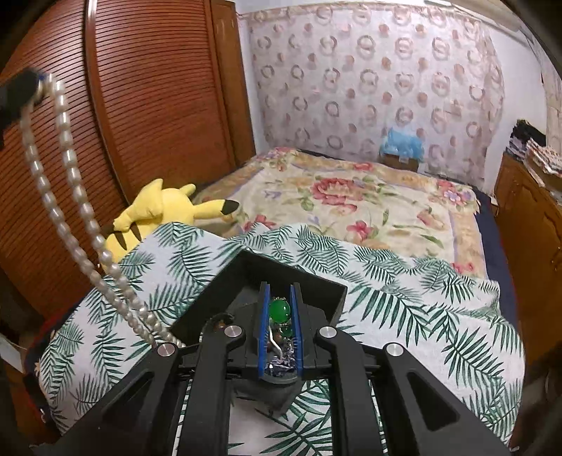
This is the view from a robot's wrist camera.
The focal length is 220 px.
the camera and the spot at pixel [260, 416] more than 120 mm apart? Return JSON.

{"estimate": true}

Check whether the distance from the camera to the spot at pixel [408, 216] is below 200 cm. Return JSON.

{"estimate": true}

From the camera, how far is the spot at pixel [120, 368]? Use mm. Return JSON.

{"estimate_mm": 188}

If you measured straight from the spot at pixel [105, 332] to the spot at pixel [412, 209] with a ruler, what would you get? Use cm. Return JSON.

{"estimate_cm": 109}

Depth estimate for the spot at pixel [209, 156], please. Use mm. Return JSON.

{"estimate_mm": 1135}

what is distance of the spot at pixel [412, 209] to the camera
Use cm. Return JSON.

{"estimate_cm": 83}

